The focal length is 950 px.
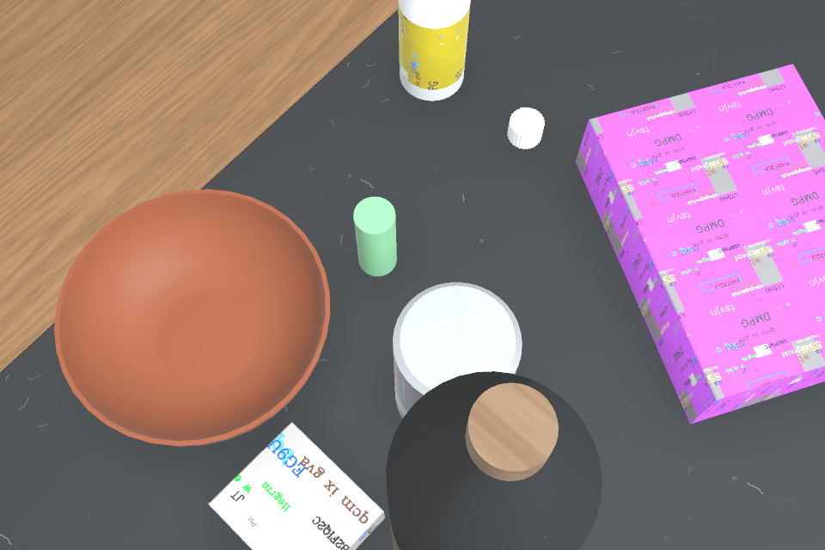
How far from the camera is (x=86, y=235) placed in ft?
5.29

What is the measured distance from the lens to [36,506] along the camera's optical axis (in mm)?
610

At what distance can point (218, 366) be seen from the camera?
0.64 m

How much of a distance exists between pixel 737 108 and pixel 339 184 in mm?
288

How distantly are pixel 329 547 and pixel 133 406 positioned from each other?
0.520ft

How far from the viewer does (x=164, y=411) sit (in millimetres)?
623

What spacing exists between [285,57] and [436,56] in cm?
113.4

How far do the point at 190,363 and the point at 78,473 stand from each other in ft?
0.33

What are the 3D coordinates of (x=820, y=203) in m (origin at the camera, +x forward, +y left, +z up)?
(0.632, -0.271, 0.048)

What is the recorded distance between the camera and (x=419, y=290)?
671 millimetres

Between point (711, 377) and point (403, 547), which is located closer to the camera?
point (403, 547)

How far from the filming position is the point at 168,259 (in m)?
0.66

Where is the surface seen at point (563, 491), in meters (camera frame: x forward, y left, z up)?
(0.351, -0.056, -0.080)

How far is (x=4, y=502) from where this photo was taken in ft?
2.01

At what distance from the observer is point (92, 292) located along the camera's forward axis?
25.02 inches

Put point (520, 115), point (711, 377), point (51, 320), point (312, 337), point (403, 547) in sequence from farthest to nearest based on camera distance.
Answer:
point (51, 320) → point (520, 115) → point (312, 337) → point (711, 377) → point (403, 547)

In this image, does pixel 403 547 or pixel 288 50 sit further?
pixel 288 50
